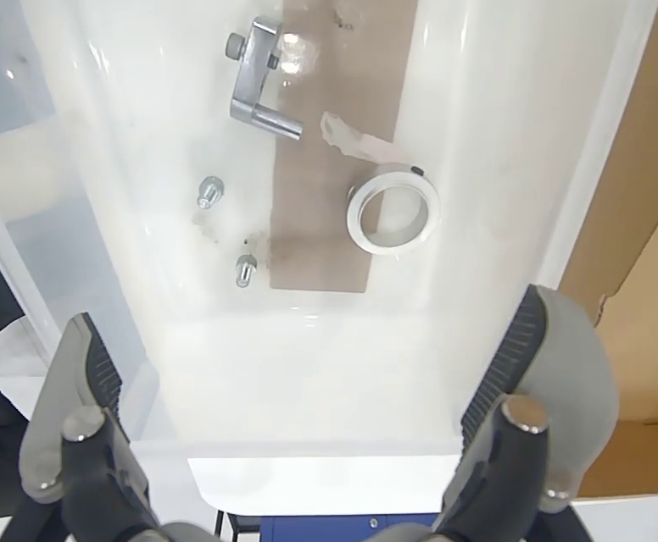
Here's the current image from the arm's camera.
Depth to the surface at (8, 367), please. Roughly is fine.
About 1235 millimeters
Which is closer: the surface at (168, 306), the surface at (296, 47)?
The surface at (296, 47)
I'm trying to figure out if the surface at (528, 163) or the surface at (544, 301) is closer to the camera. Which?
The surface at (544, 301)
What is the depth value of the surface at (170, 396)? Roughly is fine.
About 312 millimeters
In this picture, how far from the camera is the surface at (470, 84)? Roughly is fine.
About 199 millimeters
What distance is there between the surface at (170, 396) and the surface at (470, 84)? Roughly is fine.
About 292 millimeters
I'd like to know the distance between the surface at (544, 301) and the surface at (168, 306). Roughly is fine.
About 223 millimeters
